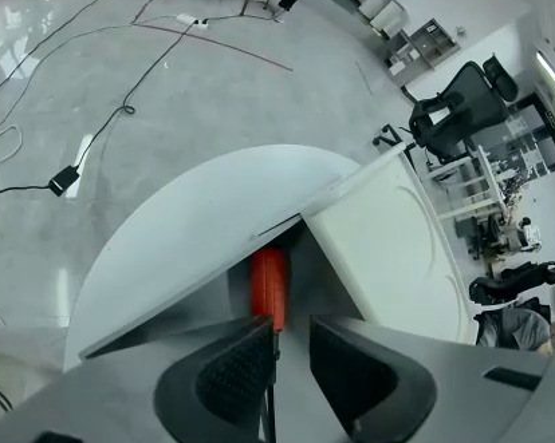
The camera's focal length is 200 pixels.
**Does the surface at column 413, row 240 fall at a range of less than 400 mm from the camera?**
Yep.

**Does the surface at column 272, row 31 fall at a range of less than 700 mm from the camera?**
Nope.

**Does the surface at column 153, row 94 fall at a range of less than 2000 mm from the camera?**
Yep.

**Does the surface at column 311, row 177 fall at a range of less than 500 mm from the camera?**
Yep.

